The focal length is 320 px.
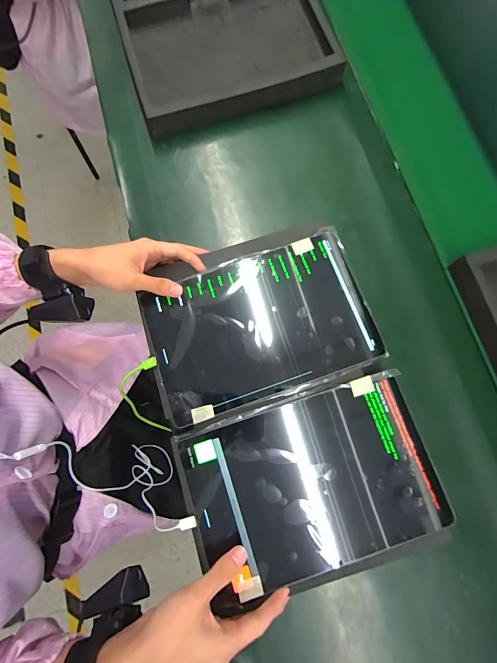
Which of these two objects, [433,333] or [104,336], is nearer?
[433,333]

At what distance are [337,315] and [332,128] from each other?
29.4cm

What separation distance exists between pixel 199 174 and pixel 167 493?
51.2 centimetres

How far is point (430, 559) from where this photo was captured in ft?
1.160

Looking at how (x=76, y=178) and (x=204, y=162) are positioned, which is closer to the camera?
(x=204, y=162)

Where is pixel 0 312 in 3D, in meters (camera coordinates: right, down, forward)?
(-0.306, -0.024, 0.393)

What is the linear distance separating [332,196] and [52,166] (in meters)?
1.379

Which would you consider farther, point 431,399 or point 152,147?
point 152,147

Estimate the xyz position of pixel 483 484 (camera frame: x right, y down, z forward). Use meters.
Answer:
(0.270, 0.175, 0.366)

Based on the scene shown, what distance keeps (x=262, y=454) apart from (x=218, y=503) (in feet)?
0.223

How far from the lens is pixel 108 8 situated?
55.7cm

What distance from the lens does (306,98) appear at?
0.475 meters

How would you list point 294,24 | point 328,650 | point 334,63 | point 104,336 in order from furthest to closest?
point 104,336 → point 294,24 → point 334,63 → point 328,650

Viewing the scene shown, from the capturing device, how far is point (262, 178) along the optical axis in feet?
1.537

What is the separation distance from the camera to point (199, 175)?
1.532 ft

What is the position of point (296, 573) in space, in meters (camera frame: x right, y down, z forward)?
(0.048, 0.243, 0.321)

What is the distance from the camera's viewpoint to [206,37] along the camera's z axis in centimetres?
50.5

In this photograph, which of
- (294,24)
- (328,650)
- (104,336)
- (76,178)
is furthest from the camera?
(76,178)

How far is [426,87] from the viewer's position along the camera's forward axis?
53.2 centimetres

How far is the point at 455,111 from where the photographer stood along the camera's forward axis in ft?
1.652

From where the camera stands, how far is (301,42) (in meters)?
0.490

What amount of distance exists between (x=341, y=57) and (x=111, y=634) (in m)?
0.734

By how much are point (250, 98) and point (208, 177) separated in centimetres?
12.6
